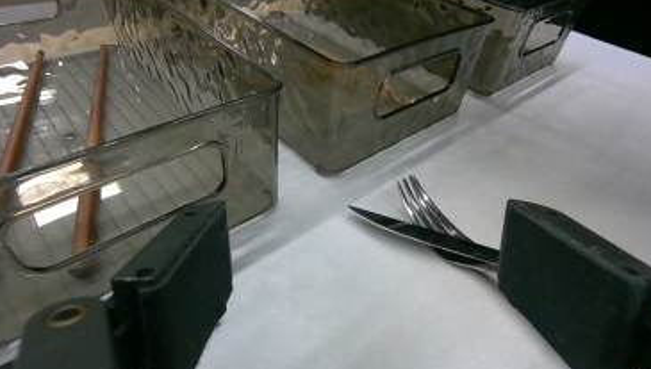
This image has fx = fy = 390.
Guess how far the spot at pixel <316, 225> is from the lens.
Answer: Depth: 21.7 centimetres.
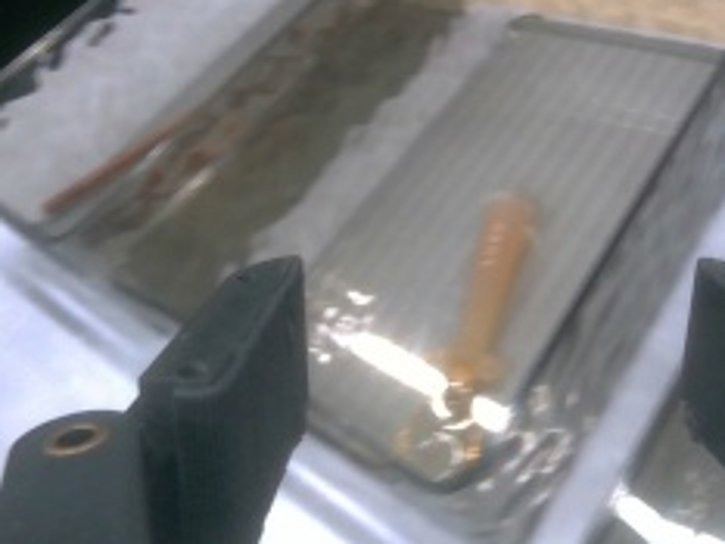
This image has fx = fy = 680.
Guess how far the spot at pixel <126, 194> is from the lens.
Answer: Depth: 27.8 centimetres.
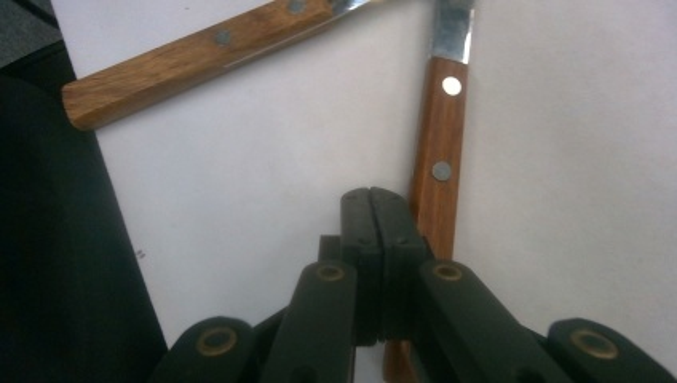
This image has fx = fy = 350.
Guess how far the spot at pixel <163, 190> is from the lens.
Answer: Depth: 12.2 centimetres.
